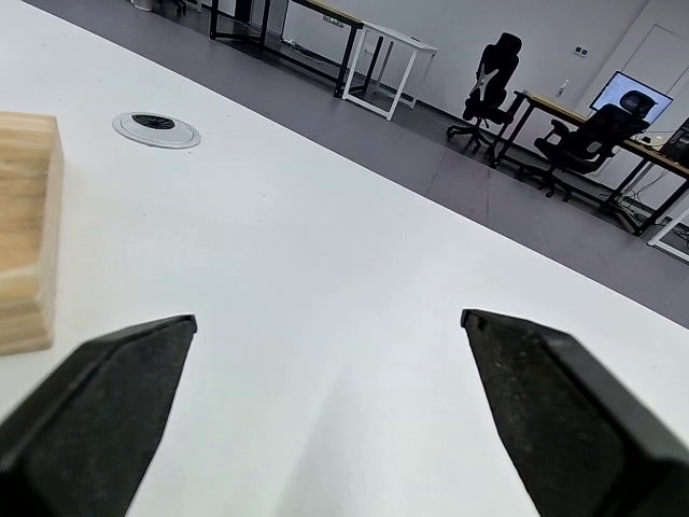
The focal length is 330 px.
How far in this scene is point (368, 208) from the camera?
0.327m

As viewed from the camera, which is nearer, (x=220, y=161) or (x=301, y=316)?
(x=301, y=316)

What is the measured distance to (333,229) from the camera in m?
0.279

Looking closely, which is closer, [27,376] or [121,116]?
[27,376]

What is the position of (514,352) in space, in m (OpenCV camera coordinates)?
(0.040, 0.015, 0.075)

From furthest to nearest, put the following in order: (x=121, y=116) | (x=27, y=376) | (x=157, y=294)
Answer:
(x=121, y=116) > (x=157, y=294) > (x=27, y=376)

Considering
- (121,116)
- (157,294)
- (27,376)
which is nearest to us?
(27,376)

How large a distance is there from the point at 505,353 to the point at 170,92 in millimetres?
442

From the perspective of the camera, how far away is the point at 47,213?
0.166 meters

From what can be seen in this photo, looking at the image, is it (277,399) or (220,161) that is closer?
(277,399)

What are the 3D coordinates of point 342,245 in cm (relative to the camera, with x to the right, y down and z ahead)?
(0.2, -3.3, 26.8)

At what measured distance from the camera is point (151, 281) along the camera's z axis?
181mm

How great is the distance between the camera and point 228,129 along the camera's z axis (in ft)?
1.154

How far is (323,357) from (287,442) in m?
0.050

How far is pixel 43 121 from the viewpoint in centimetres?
22.3

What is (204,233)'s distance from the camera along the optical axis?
0.733ft

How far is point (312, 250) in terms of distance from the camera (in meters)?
0.250

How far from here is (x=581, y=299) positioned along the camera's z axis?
1.080 ft

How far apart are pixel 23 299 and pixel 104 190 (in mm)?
124

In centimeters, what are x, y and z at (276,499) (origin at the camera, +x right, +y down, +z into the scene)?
(-2.4, 8.0, 12.3)

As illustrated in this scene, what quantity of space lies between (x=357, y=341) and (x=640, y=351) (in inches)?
10.97

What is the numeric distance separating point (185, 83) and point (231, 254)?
323 millimetres

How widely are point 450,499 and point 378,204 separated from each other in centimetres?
26.6
